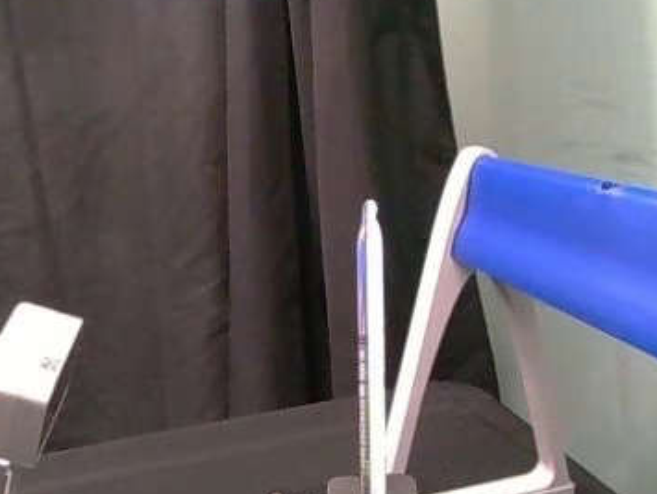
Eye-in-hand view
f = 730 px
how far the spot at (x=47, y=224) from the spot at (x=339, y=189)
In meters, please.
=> 0.554 m
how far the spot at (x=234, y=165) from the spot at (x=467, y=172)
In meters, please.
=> 0.565 m
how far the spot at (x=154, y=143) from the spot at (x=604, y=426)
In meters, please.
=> 0.770 m
